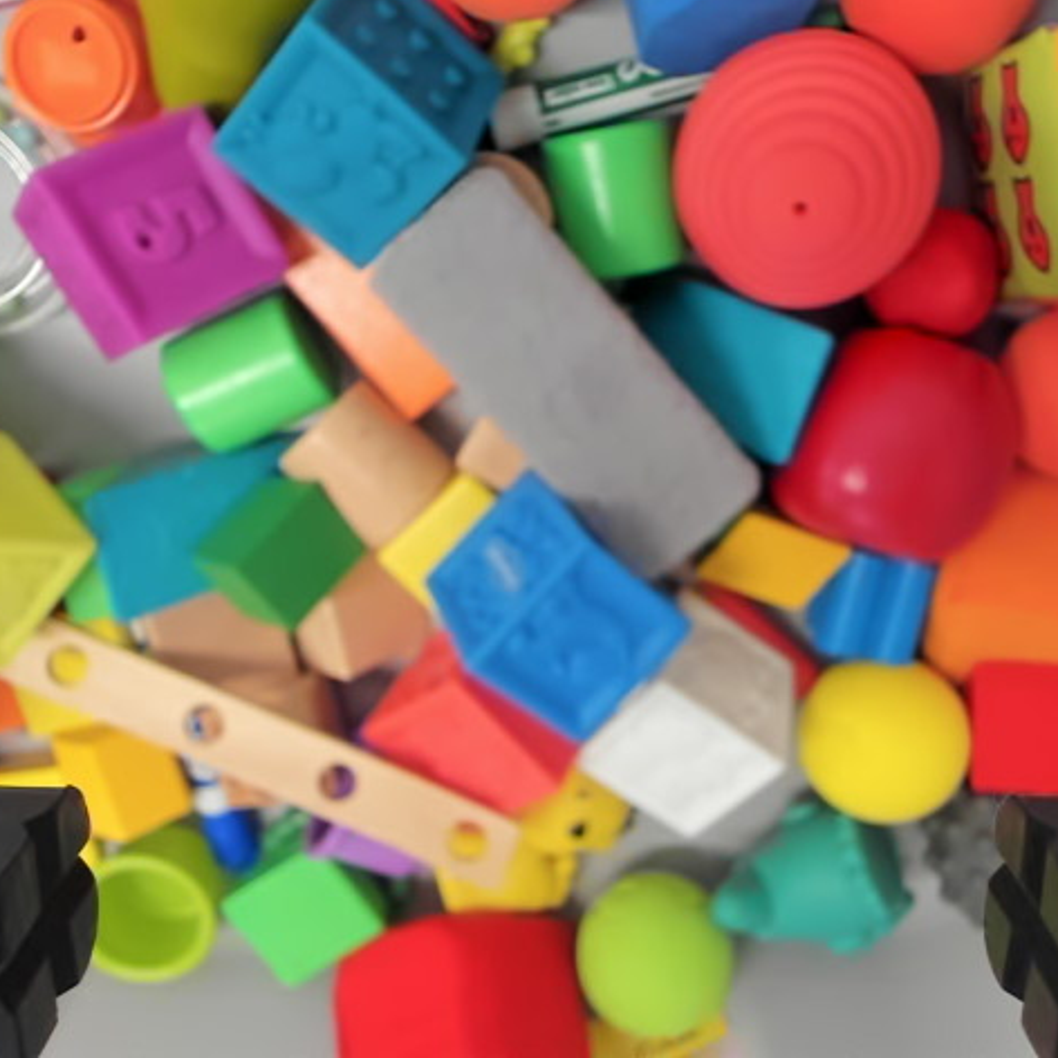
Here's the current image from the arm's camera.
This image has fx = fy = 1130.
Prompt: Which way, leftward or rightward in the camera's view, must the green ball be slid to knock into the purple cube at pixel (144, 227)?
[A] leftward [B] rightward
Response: [A]

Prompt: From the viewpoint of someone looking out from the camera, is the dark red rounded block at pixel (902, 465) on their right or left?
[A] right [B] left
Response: [A]

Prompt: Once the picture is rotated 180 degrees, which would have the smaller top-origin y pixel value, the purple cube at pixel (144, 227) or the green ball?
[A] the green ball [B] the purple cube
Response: [A]

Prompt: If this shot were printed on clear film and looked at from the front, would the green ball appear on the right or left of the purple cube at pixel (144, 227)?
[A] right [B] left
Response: [A]

